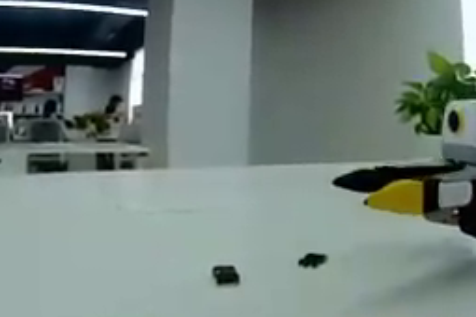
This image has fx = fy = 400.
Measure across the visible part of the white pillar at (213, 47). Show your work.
Physical span ≈ 87.4 cm
Edge pixels: (147, 46), (251, 49)
Span in the image = √((251 - 147)² + (49 - 46)²) = 104 px
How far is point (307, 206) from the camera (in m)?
0.666
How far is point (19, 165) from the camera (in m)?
2.116
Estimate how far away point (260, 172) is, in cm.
114.1
